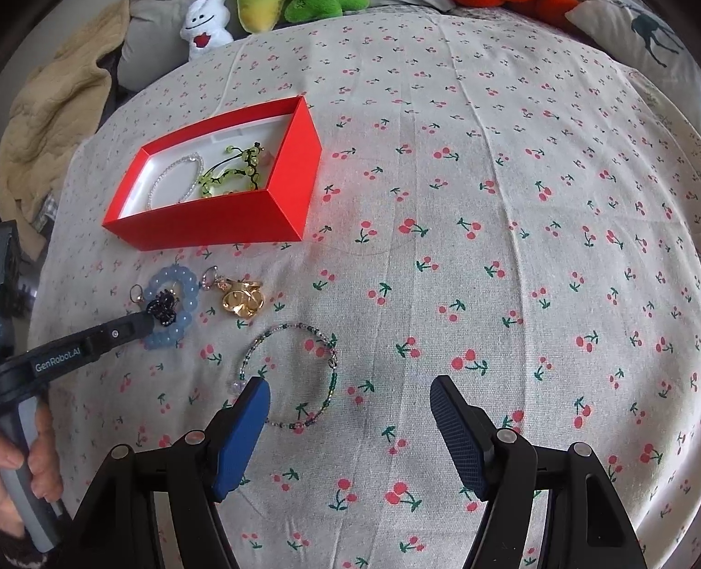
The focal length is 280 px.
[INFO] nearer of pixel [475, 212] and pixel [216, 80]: Pixel [475, 212]
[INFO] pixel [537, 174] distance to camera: 16.9 cm
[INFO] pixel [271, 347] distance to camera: 15.8 cm
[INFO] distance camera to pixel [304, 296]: 16.5 cm
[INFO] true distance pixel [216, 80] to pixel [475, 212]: 40.3 cm
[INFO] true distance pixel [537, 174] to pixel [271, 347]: 22.4 cm
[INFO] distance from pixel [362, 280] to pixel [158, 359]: 16.1 cm
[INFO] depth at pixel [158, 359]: 17.0 cm
